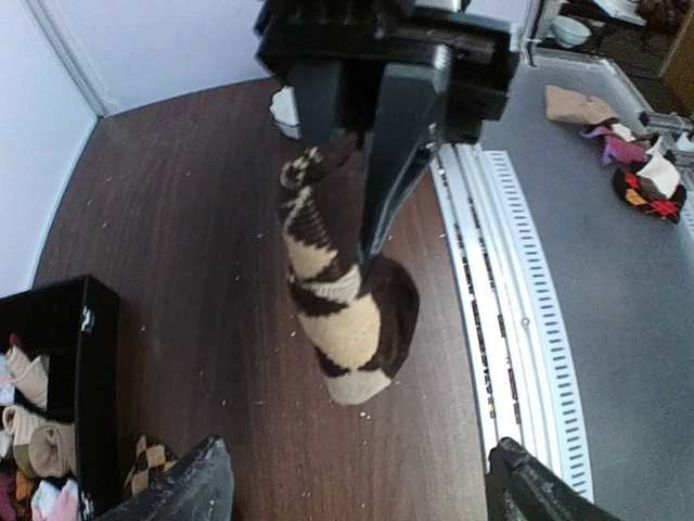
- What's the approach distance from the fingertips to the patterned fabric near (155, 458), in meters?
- 0.16 meters
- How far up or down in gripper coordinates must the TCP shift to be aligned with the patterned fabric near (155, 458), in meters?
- down 0.25 meters
